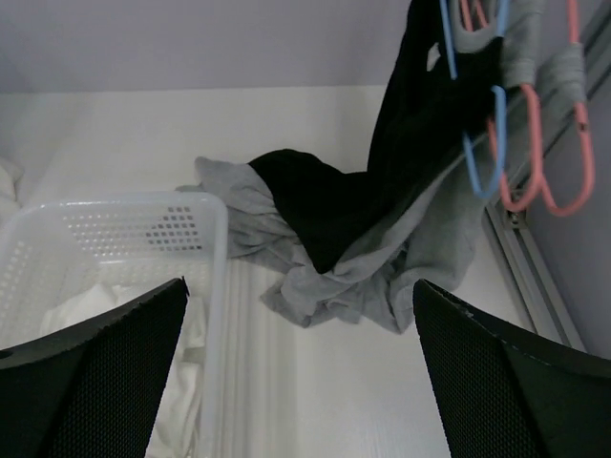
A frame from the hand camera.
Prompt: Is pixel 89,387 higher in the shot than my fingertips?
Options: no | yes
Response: no

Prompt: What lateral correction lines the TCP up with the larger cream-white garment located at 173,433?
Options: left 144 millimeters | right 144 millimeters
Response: left 144 millimeters

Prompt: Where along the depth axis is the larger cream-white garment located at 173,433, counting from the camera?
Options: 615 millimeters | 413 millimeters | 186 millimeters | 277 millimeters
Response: 413 millimeters

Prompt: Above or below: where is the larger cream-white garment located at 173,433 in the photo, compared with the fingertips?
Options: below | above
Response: below

